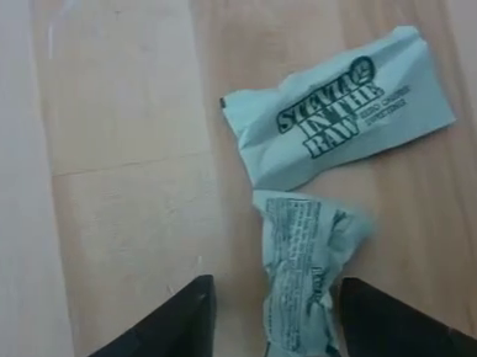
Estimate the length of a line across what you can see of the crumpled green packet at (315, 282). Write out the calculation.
Real size: about 4.0 cm
Edge pixels: (310, 196), (321, 356)
Size in the image = sqrt((321 - 310)^2 + (356 - 196)^2) = 160 px
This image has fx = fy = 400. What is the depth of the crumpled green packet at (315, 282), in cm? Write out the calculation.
Distance from the camera = focal length * real size / size in the image = 400 * 4.0 / 160 = 10.0 cm
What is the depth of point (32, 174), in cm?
11.0
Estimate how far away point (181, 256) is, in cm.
11.0
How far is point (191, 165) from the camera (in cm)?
11.2
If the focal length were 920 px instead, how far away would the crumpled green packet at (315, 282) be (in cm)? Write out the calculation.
Distance from the camera = focal length * real size / size in the image = 920 * 4.0 / 160 = 23.0 cm
